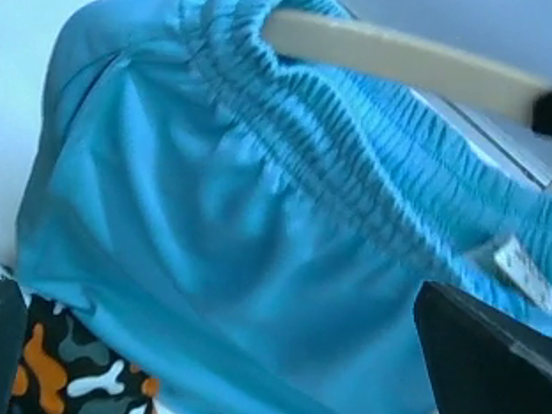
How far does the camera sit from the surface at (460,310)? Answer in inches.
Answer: 5.1
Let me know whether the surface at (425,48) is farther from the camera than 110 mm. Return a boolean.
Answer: true
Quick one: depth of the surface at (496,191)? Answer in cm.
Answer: 28.0
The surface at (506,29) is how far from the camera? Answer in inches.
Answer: 26.1
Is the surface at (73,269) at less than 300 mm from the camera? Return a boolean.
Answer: false
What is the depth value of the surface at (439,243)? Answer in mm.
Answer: 239
